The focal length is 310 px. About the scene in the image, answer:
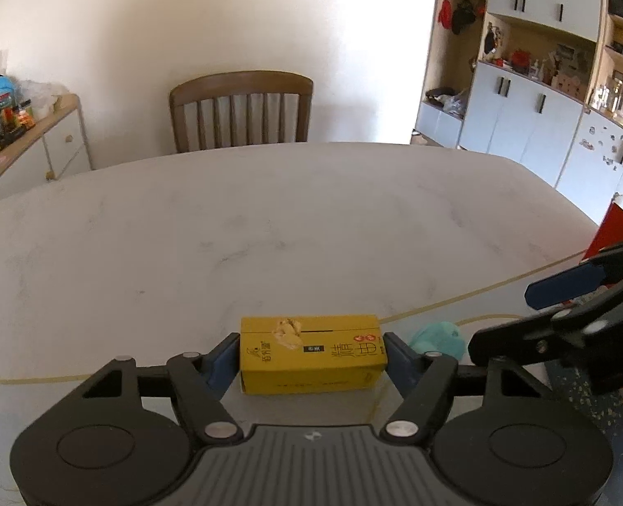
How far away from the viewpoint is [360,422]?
14.0cm

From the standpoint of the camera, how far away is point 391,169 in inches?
14.74

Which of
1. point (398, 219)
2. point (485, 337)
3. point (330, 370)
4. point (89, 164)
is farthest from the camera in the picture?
point (89, 164)

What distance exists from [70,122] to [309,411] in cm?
98.9

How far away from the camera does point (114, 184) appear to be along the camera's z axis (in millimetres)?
307

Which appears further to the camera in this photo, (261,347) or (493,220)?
(493,220)

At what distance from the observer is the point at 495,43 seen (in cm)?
175.1

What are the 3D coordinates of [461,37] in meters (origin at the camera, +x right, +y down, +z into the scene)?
(1.441, -2.113, 2.189)

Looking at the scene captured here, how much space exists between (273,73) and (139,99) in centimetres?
44.2

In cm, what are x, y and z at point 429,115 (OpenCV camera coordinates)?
(112.2, -131.9, 259.9)

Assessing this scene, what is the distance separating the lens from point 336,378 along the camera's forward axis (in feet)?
0.442

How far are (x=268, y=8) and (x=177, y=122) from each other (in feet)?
1.565

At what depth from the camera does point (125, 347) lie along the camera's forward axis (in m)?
0.159

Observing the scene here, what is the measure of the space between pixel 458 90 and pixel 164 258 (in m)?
3.166

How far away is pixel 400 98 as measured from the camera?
112.4 centimetres

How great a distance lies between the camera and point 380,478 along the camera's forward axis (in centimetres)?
4.2

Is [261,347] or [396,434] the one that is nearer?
[396,434]

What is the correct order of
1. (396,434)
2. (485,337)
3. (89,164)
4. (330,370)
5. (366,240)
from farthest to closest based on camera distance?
(89,164)
(366,240)
(330,370)
(485,337)
(396,434)

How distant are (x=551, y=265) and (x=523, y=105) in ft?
7.000

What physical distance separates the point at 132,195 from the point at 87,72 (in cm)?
81.1

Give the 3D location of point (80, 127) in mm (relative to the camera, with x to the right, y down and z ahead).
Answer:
(-741, -411, 727)

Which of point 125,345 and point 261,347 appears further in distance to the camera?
point 125,345

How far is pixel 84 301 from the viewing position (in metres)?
0.181
